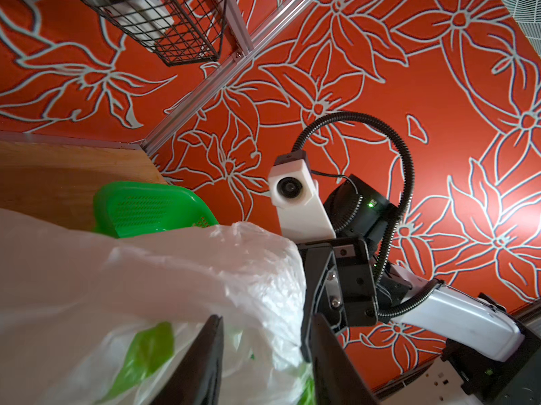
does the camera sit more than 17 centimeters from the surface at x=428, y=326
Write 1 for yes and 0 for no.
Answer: 1
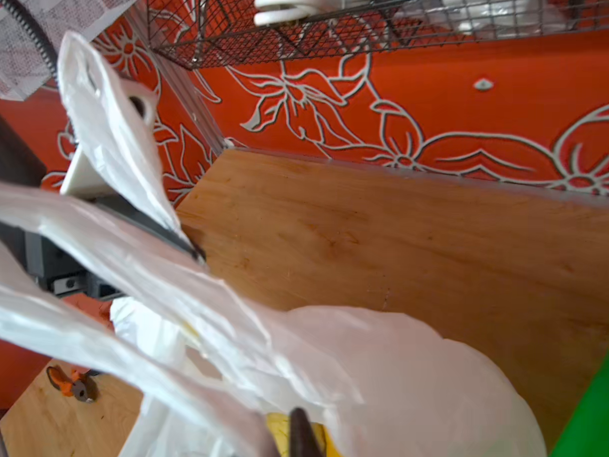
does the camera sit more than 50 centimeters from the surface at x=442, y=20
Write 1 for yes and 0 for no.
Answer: 0
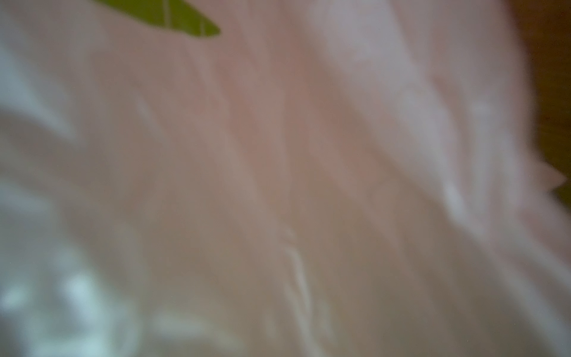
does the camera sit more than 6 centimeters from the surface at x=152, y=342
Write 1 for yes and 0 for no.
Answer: 1
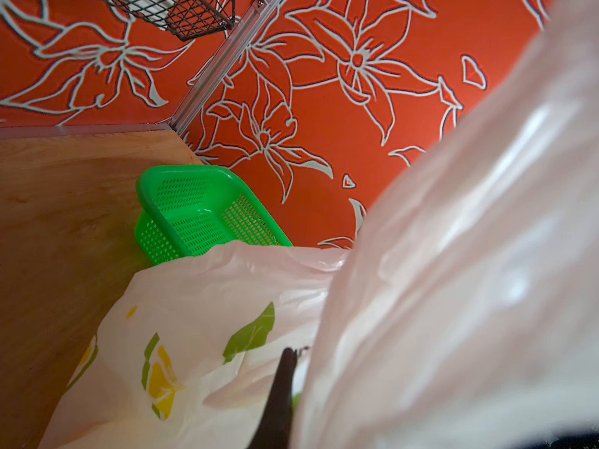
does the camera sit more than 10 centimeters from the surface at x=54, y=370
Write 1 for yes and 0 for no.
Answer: 1
